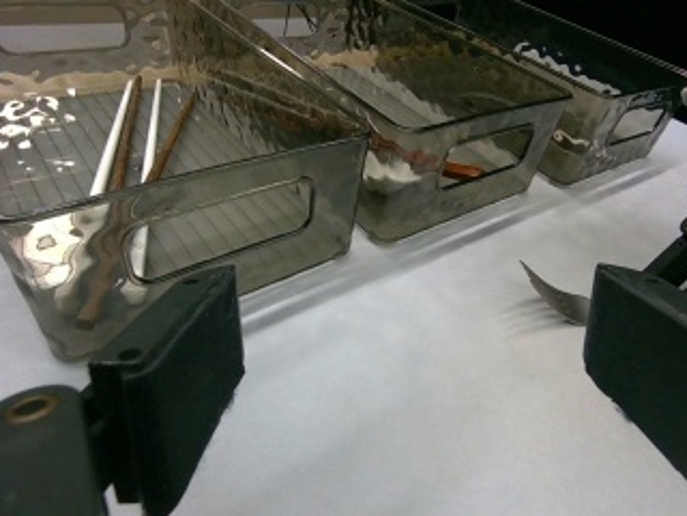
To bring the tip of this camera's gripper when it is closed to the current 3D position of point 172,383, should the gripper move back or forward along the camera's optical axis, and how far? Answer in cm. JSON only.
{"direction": "back", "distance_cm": 4.1}

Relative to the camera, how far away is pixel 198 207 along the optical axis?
18.5cm

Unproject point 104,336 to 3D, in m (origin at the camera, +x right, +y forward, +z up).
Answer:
(-0.098, 0.198, -0.032)

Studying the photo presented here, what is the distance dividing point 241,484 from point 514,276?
18.7cm

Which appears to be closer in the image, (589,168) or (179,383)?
(179,383)

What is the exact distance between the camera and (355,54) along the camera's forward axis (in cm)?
48.4

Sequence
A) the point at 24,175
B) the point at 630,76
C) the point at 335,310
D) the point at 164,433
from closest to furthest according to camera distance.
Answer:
the point at 164,433
the point at 335,310
the point at 24,175
the point at 630,76

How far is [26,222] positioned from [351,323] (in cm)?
13.7

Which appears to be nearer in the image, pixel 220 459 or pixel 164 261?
pixel 220 459

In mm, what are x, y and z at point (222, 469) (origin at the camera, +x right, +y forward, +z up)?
(-44, 172, -77)

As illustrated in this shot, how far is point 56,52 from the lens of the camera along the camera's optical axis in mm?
353

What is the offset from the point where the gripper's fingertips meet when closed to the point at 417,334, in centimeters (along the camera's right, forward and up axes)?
(1.9, 11.8, -3.0)

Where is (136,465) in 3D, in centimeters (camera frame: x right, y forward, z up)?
(-2.9, 6.8, -3.0)

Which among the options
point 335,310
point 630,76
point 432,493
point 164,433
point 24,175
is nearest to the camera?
point 164,433

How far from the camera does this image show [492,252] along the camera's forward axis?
287 mm

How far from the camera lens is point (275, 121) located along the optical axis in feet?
0.976

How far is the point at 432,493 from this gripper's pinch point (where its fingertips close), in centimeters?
10.2

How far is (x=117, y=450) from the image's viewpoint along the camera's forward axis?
0.223ft

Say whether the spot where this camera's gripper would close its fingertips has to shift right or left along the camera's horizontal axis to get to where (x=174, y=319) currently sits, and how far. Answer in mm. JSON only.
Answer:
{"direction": "left", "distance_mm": 45}

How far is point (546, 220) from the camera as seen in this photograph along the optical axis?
12.69 inches

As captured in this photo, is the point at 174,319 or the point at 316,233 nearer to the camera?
the point at 174,319

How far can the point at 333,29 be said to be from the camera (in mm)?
465

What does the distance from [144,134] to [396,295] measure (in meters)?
0.217

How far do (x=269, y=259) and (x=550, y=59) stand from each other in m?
0.421

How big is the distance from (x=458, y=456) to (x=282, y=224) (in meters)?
0.161

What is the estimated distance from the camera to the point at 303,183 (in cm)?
22.7

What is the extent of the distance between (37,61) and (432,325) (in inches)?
13.33
